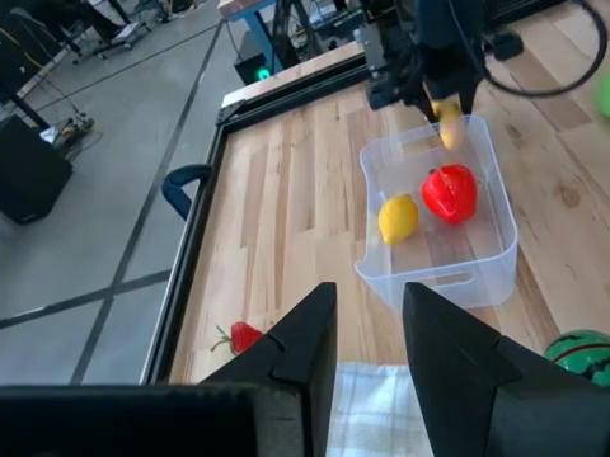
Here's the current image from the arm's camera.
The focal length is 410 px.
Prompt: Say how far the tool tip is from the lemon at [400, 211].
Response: 36.8 centimetres

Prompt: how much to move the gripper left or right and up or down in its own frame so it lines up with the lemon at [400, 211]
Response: 5.8 centimetres right / 8.2 centimetres down

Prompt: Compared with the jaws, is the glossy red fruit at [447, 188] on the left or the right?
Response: right

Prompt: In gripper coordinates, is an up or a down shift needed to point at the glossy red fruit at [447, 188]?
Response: down

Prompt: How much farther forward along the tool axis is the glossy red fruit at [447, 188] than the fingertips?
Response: 33.6 centimetres

